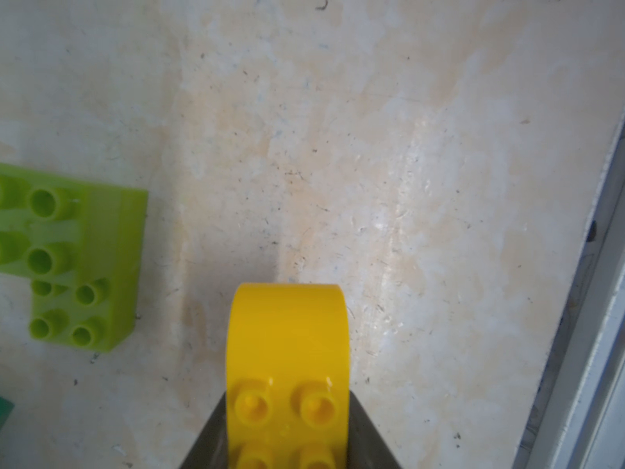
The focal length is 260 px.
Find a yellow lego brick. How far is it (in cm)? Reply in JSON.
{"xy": [288, 346], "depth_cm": 6.4}
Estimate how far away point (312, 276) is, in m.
0.120
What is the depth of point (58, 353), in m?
0.122
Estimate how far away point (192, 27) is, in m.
0.102
